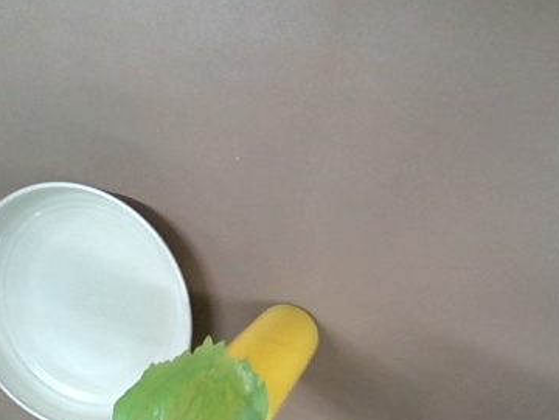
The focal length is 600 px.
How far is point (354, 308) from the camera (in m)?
0.429
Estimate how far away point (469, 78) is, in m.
0.381
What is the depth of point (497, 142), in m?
0.384
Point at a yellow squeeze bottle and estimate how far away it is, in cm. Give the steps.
Pixel: (278, 343)
Opposite edges: (238, 337), (298, 376)
Span in pixels = √((298 - 238)² + (376 - 337)²) = 72 px
True span ≈ 4.4 cm
Distance = focal length × true span / span in pixels = 600 × 4.4 / 72 = 36.7 cm
